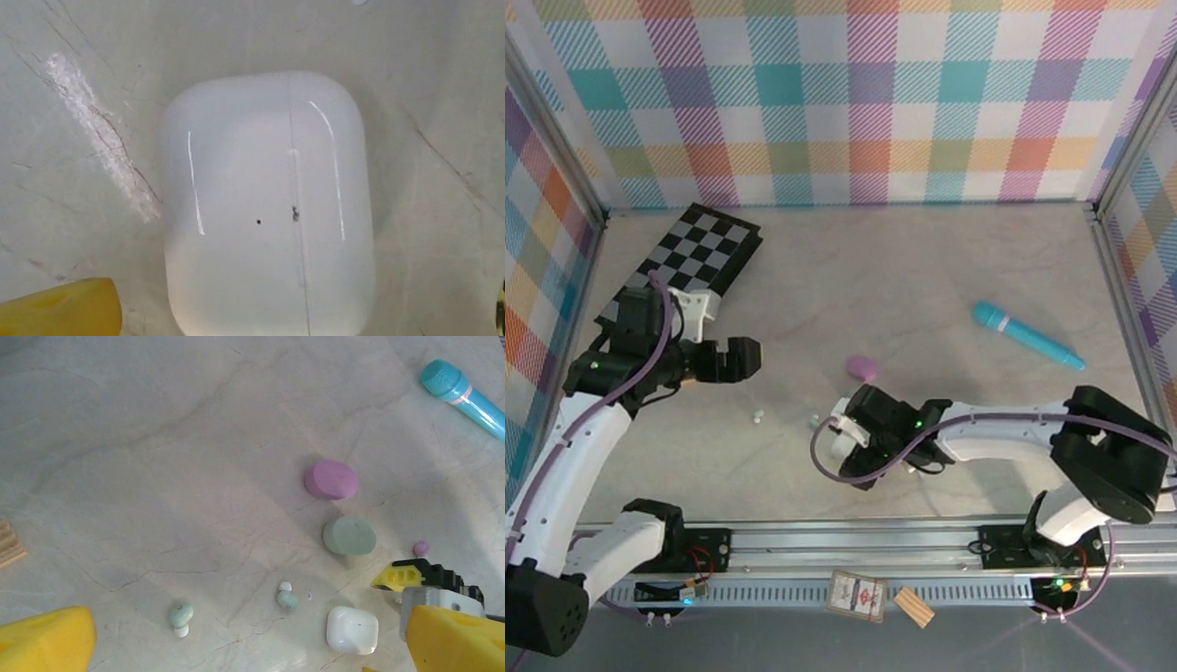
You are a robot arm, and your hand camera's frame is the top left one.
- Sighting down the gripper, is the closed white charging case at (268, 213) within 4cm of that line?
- Yes
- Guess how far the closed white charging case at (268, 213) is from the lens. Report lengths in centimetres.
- 8.5cm
